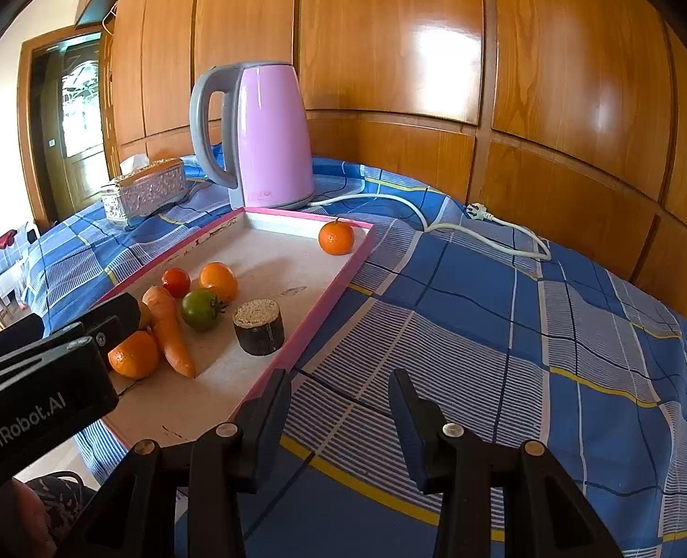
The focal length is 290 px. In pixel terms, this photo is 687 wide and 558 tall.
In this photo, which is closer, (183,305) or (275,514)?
(275,514)

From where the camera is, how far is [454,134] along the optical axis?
1.401ft

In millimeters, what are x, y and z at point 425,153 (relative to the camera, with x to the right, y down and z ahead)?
(150, -231, 470)

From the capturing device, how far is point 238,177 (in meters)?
0.380

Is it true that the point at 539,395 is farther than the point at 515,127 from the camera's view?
No

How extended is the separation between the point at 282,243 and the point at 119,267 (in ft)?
0.725

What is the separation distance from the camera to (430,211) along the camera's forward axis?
45.0 cm

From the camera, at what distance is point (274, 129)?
14.00 inches

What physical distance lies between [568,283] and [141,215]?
706 mm

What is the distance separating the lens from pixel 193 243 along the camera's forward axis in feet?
0.973

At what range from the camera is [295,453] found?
13.4cm

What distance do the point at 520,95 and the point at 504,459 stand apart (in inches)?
20.19

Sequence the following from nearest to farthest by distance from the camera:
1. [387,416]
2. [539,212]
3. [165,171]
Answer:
[387,416] < [539,212] < [165,171]

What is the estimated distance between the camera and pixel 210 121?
66.3 cm

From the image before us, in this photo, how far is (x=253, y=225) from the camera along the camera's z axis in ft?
1.216

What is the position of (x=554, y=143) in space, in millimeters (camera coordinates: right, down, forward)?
(353, -236, 340)

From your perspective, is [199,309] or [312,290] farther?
[312,290]

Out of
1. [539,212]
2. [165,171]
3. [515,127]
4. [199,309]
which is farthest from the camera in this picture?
[165,171]

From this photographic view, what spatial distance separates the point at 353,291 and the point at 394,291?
0.040 meters

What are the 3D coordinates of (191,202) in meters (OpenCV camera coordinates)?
(-0.305, -0.160, 0.503)

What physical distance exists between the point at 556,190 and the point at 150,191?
2.436 feet

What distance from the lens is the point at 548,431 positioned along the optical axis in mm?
142

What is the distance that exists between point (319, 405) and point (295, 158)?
35.3cm
